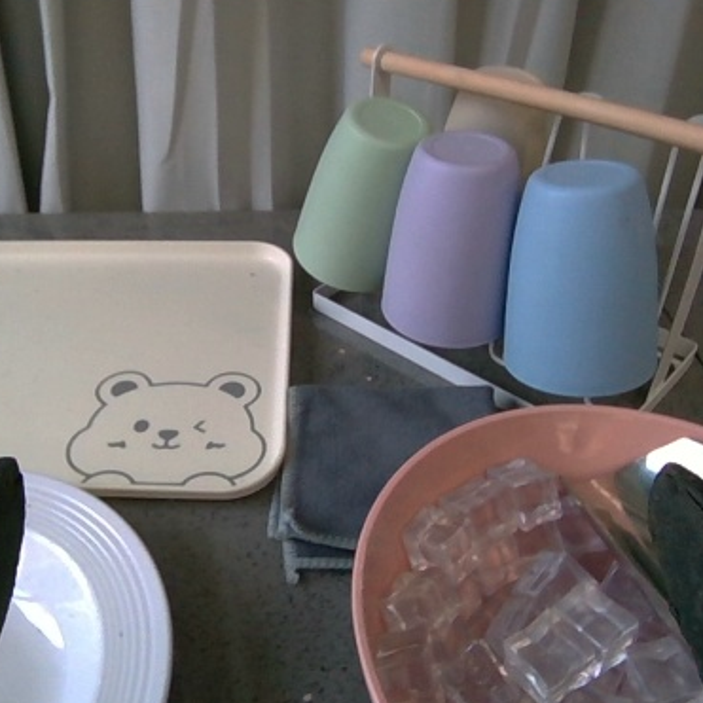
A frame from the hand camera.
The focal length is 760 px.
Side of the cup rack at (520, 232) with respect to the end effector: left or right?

Right.

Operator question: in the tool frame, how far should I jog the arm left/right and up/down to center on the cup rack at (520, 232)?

Right by 4.5 in, down by 3.3 in.

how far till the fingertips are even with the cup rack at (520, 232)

10.8 in.

